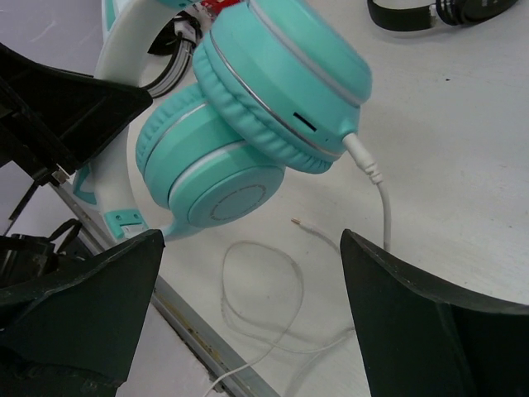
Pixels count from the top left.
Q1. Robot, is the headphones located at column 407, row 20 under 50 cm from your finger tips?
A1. yes

